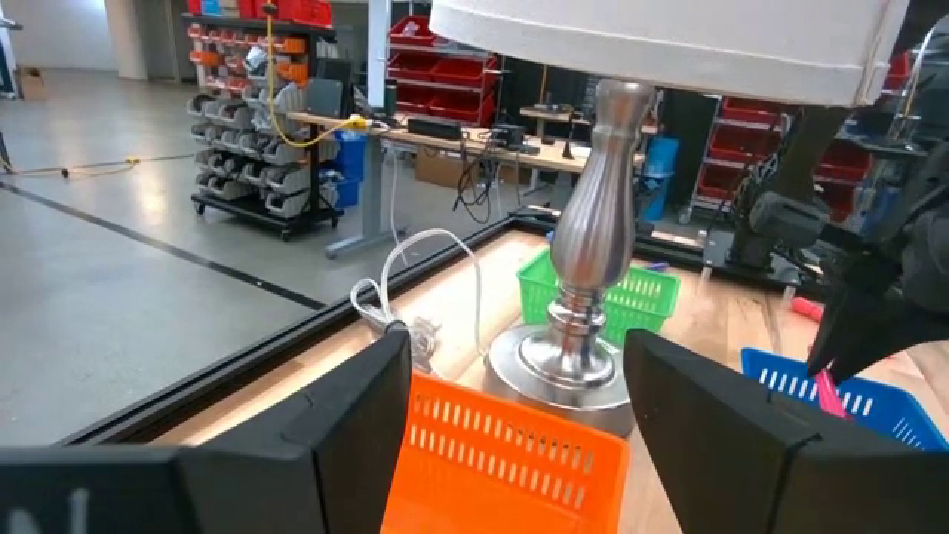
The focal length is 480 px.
Cam-frame end effector up/down to face the orange tray at 506,469	Down.
gripper advance needed to reach the orange tray at 506,469	5.6 in.
